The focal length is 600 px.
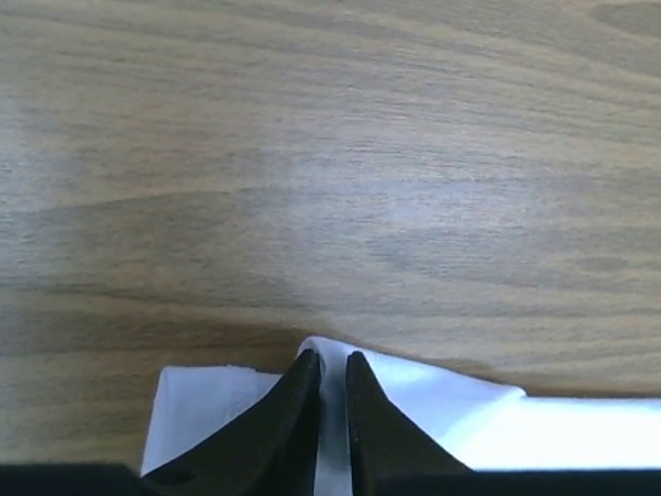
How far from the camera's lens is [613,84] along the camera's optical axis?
172 mm

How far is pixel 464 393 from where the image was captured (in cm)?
17.0

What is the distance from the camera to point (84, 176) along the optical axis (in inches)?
5.13

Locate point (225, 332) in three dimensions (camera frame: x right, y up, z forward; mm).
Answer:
(-26, -21, 146)

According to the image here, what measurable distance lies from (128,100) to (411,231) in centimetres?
7.5

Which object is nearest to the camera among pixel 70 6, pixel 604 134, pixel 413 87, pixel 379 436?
pixel 379 436

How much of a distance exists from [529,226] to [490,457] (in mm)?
72

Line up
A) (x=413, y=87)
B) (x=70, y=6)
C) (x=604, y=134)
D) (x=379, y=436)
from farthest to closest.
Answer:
1. (x=604, y=134)
2. (x=413, y=87)
3. (x=70, y=6)
4. (x=379, y=436)

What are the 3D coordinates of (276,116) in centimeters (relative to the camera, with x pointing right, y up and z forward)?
(-1.2, 3.1, 14.2)

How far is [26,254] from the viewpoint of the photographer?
0.129 m

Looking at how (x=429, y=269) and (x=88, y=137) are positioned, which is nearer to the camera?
(x=88, y=137)

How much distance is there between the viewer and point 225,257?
143 millimetres

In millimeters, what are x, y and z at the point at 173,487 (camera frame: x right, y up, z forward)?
(-10, -15, 35)

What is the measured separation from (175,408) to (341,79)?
0.292 ft

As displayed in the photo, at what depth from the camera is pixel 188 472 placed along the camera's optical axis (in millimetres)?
74

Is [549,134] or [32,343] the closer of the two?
[32,343]

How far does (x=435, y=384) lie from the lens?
0.167 metres

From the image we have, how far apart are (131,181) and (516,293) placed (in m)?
0.110

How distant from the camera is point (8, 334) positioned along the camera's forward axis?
130mm

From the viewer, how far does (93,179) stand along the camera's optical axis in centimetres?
13.1

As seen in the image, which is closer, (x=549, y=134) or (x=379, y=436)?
(x=379, y=436)

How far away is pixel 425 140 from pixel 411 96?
1.2 centimetres

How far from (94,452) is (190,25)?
100mm
